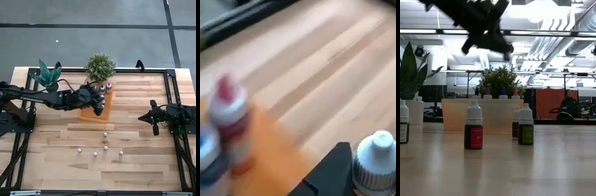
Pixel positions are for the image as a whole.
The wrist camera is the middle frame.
### Estimate depth: the bottle at (376, 178).
A. 92 mm B. 42 mm
A

### Determine whether point (349, 63) is located at a distance greater than 700 mm from the camera.
A. No B. Yes
A

### Looking from the camera, how much further away is point (335, 41) than point (333, 184)?
A. 180 mm B. 386 mm C. 1776 mm D. 828 mm
B

### Need depth of point (381, 151) from the camera.
A. 44 mm B. 90 mm C. 21 mm
B

### What's the 3D distance the bottle at (376, 178) to point (381, 151)? A rough figure will do.
9 mm.

### How far from the camera would you say point (300, 178) is?
A. 670 mm B. 312 mm
B

